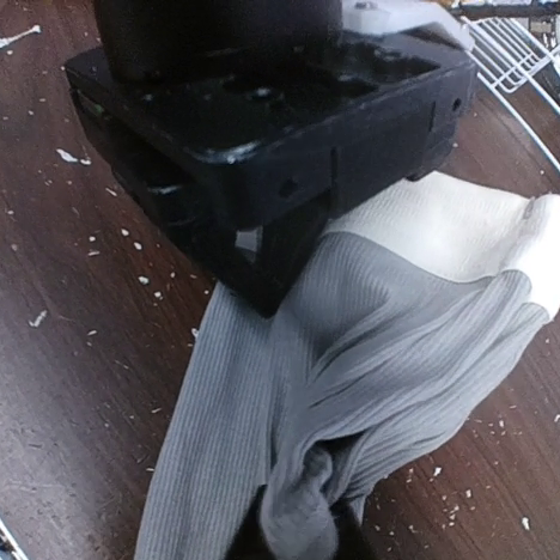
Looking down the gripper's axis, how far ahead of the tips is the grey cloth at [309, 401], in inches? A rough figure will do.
2 inches

